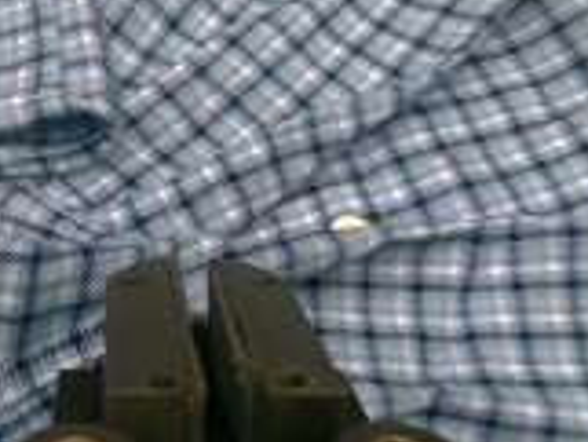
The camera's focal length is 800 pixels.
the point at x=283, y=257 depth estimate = 16.9 centimetres
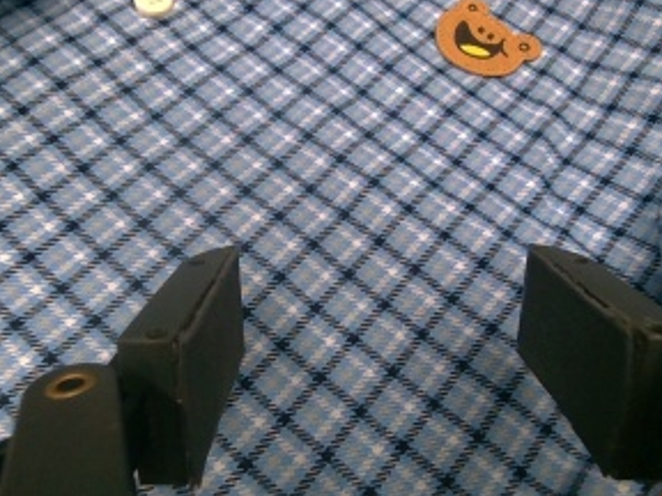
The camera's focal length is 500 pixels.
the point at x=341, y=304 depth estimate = 13.8 centimetres
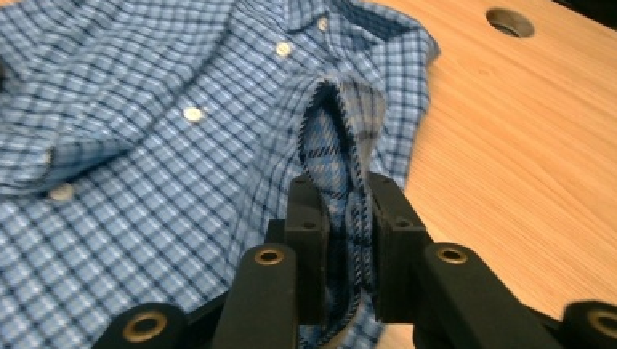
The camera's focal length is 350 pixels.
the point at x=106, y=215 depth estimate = 17.5 centimetres
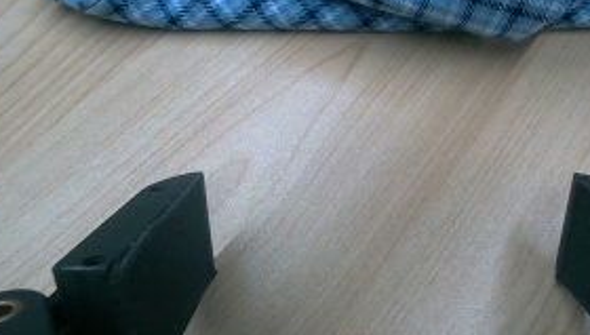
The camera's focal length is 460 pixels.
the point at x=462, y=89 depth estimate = 12.4 centimetres
